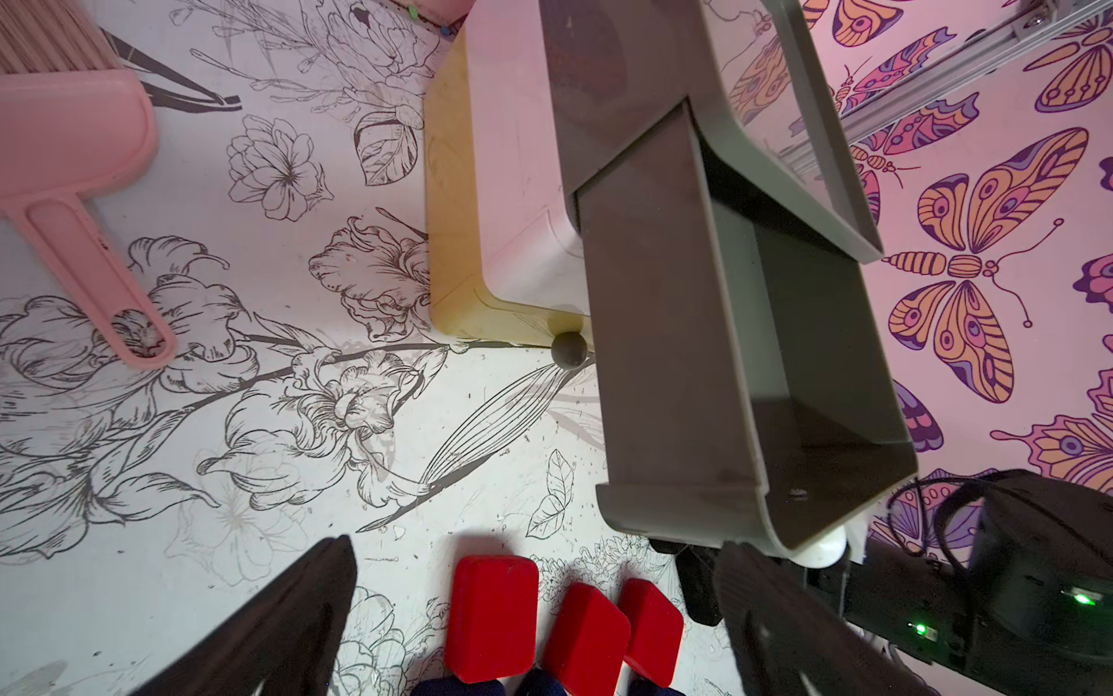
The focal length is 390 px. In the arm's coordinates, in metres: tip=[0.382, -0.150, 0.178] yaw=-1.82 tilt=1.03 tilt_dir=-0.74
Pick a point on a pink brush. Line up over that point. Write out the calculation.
Pink brush: pixel (79, 138)
Where the gripper would land: (355, 534)
Offset right in the picture ≈ -0.153 m
Offset up in the picture ≈ 0.163 m
Picture right, in the arm's axes = (cos(yaw), sin(yaw)) = (cos(-1.82), sin(-1.82)) = (-0.247, -0.969)
Picture up, in the arm's axes = (-sin(yaw), cos(yaw)) = (0.969, -0.247)
Move = offset right × picture right + offset up × picture up = -0.153 × (-0.247, -0.969) + 0.163 × (0.969, -0.247) = (0.196, 0.108) m
New position = tip + move = (0.382, -0.150) + (0.196, 0.108) = (0.578, -0.042) m
Distance to move = √(0.196² + 0.108²) = 0.224 m
Already lined up (within 0.02 m)? 0.224 ≥ 0.02, so no
